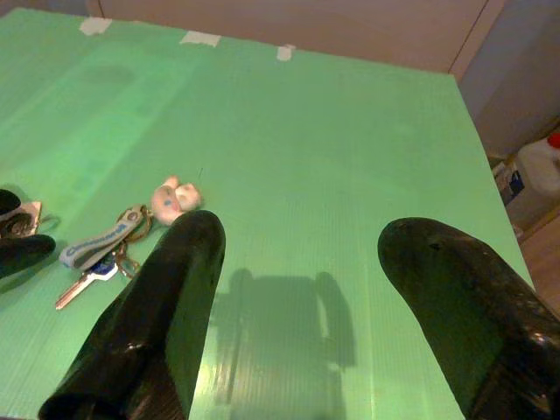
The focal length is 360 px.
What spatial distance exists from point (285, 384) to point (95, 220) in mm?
178

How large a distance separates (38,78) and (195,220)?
1.269ft

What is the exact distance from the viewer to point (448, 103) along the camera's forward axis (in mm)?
424

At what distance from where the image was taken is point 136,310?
6.1cm

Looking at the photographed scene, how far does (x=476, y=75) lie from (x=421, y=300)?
0.922 m

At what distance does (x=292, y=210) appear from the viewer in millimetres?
293

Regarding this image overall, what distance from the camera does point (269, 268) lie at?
25.7 centimetres

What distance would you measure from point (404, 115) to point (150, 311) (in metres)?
0.395

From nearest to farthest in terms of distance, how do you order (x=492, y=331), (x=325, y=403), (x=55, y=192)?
(x=492, y=331) < (x=325, y=403) < (x=55, y=192)

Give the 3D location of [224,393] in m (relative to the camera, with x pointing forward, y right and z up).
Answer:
(0.201, -0.030, -0.107)

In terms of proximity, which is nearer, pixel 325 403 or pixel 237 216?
pixel 325 403

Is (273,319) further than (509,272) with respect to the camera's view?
Yes

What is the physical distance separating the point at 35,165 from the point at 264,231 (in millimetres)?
199

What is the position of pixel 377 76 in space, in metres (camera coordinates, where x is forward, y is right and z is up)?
(0.447, 0.127, 0.162)

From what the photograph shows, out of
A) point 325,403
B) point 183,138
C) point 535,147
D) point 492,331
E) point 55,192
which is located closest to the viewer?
point 492,331

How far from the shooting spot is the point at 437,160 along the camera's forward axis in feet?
1.167

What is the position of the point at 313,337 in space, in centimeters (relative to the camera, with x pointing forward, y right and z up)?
(22.9, 2.4, -8.5)

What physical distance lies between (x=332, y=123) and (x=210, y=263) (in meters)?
0.312

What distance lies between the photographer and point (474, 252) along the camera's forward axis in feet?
0.235

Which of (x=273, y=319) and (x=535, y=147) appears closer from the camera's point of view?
(x=273, y=319)

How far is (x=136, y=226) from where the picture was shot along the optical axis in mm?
257

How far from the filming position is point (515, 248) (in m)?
0.298

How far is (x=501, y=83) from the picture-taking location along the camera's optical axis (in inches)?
33.05
